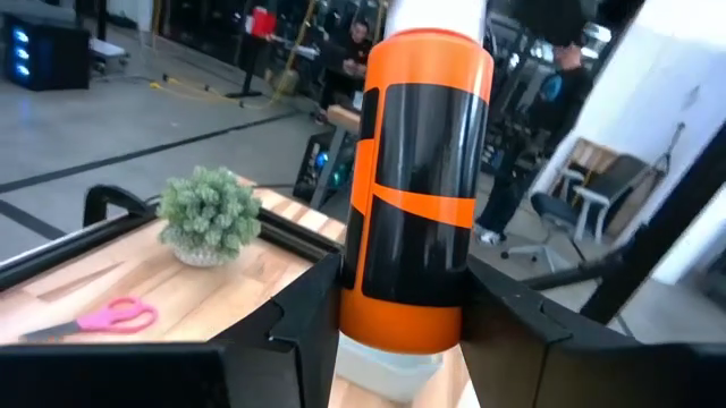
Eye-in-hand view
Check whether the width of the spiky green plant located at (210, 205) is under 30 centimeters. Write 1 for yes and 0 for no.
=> 1
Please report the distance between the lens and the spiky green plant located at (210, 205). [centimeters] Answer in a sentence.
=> Measured from the camera, the spiky green plant located at (210, 205) is 49.8 centimeters away.
